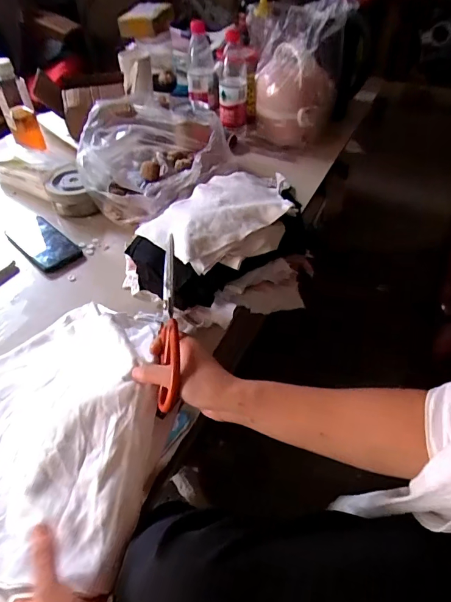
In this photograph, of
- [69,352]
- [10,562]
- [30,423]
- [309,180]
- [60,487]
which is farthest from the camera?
[309,180]

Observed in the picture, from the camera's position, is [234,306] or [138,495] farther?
[234,306]

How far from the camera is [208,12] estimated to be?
1.573 m

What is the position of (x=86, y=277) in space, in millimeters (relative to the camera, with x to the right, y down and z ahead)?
(-223, -37, 656)

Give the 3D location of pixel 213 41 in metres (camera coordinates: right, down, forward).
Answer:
(-0.035, -0.730, 1.171)

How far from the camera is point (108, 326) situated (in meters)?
0.495

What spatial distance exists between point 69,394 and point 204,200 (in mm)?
333

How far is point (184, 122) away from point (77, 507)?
69.9 cm

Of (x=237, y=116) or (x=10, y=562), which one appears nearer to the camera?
(x=10, y=562)

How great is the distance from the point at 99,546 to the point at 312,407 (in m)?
0.236

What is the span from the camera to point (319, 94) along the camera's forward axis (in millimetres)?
970

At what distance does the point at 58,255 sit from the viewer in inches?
26.69

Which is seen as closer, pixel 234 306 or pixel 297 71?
pixel 234 306

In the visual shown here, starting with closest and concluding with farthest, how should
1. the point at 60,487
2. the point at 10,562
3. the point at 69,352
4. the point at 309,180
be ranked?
the point at 10,562
the point at 60,487
the point at 69,352
the point at 309,180

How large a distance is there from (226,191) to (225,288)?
162 mm

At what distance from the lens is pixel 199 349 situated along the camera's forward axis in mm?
441

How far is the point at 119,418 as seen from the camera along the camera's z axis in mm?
431

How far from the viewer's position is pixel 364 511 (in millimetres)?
430

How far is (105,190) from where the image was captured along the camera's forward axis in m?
0.684

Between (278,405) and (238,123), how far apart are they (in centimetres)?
72.0

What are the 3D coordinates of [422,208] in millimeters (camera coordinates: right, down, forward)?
(709, -333, 1470)

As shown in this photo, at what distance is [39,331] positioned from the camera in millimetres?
585

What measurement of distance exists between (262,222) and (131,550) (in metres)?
0.427
